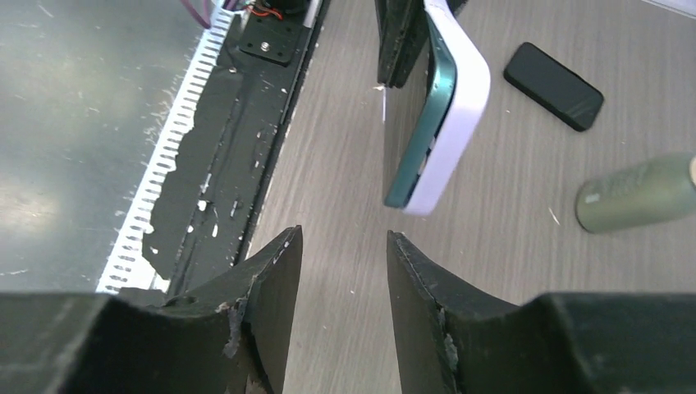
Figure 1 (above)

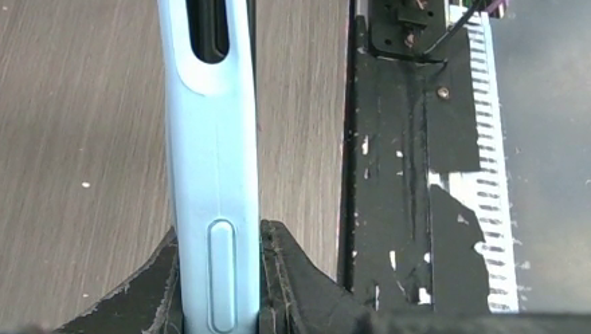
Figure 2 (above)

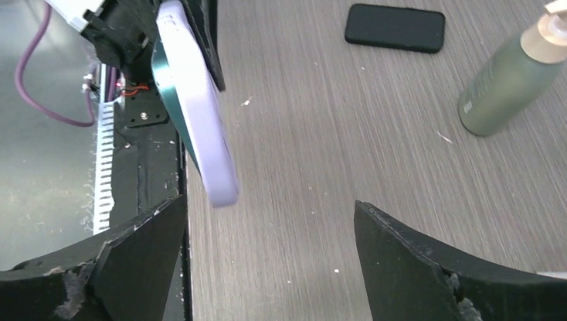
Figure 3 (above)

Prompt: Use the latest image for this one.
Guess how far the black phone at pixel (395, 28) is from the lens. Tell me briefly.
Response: Depth: 534 millimetres.

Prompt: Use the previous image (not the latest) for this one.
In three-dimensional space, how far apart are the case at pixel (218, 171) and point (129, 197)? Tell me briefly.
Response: About 355 millimetres apart.

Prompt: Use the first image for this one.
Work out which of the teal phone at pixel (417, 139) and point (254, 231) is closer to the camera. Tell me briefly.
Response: The teal phone at pixel (417, 139) is the nearer one.

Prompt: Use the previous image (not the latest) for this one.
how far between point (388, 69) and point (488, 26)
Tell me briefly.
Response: I get 118 millimetres.

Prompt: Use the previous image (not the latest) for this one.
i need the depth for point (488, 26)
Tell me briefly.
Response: 556 millimetres.

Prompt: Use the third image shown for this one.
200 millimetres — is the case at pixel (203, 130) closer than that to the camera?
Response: Yes

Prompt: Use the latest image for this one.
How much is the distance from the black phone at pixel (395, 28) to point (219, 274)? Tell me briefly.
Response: Around 454 millimetres.

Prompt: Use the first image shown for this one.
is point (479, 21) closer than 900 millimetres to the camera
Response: Yes

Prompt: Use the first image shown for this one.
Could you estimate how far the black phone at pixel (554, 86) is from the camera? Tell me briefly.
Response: 515 millimetres.

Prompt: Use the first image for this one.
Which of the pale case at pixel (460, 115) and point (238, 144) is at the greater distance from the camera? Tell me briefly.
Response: That would be point (238, 144).

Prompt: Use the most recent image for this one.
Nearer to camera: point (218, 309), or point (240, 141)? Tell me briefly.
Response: Point (218, 309).

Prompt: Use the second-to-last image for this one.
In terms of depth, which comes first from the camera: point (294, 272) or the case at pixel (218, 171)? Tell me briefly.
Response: The case at pixel (218, 171) is nearer the lens.

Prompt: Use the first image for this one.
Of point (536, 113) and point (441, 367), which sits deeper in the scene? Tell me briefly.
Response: Probably point (536, 113).

